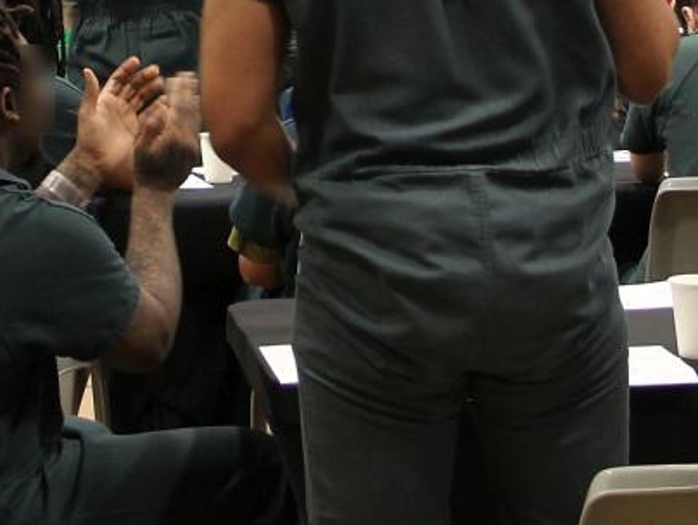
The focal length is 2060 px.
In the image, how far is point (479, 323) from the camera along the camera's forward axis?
76.7 inches

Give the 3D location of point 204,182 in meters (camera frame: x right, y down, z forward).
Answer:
(-0.27, -0.15, 3.90)

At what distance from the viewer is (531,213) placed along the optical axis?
1.96 metres

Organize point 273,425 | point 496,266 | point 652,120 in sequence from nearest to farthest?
point 496,266 < point 273,425 < point 652,120

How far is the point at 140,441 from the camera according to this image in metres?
2.48

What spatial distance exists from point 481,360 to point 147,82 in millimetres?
807

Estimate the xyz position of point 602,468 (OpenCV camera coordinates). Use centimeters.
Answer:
(25, 21, 208)

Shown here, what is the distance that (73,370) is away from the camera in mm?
3557

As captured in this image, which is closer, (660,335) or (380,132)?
(380,132)

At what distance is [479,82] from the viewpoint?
6.47 feet

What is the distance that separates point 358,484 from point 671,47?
1.82ft

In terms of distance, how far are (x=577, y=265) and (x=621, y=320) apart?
12 centimetres

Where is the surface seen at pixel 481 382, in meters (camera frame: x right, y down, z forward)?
(0.13, 0.12, 2.03)

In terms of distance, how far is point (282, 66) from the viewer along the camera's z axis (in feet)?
6.86

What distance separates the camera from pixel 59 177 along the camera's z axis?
261cm

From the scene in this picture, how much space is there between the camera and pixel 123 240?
3466mm

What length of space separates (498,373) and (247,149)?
35 cm

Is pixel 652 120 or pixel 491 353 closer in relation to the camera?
pixel 491 353

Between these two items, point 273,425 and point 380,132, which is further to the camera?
point 273,425

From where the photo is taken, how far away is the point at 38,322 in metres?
2.27

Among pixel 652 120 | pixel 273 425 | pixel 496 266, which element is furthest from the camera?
pixel 652 120

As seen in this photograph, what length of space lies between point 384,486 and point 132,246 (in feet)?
1.89

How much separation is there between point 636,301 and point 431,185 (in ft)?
3.22
